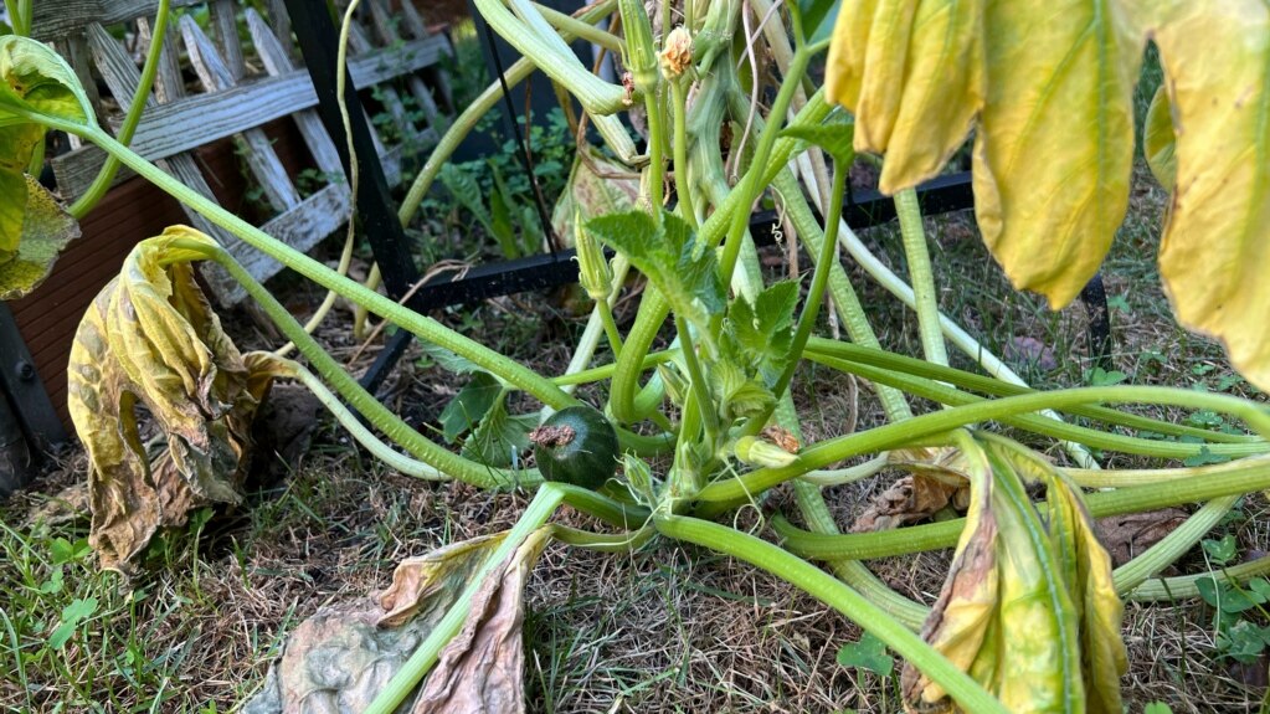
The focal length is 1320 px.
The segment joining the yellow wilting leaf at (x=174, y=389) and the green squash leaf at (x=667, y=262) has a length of 0.460 m.
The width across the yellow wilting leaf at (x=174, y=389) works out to 0.144 m.
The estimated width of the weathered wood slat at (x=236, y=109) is 0.041 m.
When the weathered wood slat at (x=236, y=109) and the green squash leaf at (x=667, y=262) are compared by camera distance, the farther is the weathered wood slat.
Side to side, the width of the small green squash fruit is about 0.054 m.
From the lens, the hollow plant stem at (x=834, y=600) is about 0.748 m away.
